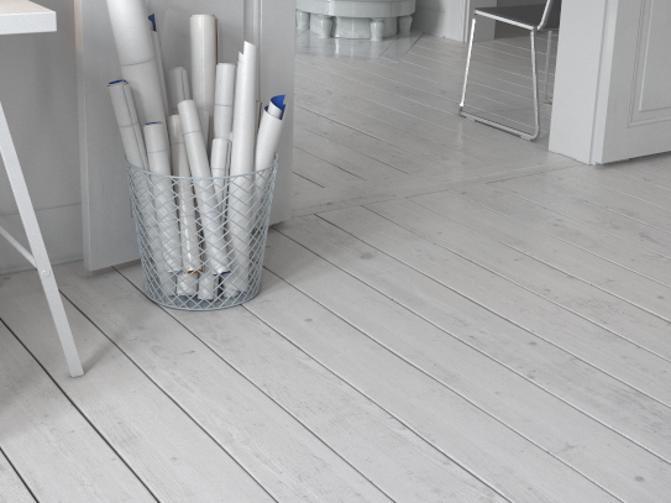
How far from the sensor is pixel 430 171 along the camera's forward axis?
3858mm

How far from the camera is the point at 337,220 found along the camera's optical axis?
3.34 metres

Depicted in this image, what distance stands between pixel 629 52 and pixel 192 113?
6.06 ft

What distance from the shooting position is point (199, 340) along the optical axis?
254 cm

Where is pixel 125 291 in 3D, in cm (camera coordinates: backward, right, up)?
(-280, -53, -10)

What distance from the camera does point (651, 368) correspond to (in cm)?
247

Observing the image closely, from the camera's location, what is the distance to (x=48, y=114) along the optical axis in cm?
281

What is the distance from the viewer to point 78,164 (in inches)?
114

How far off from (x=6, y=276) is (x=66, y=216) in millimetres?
213

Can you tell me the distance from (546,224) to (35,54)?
1.59 m

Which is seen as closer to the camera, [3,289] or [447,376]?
[447,376]

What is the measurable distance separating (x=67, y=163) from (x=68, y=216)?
15 centimetres

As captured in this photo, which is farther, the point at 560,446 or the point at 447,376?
the point at 447,376

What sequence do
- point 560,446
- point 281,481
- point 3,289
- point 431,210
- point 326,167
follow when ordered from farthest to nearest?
point 326,167, point 431,210, point 3,289, point 560,446, point 281,481

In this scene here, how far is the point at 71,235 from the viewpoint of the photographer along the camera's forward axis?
2.96 m

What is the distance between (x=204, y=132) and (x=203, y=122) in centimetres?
2

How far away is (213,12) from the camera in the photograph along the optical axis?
286 cm

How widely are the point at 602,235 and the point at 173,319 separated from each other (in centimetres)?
137

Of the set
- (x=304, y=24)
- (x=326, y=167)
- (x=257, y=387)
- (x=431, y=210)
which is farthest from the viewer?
(x=304, y=24)

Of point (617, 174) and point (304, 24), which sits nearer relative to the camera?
point (617, 174)

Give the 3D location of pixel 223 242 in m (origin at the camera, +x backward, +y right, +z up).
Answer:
(-2.68, -0.27, 0.02)

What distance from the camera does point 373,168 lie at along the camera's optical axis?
12.7 feet

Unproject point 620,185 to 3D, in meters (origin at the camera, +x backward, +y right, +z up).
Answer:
(-3.77, 0.99, 0.23)
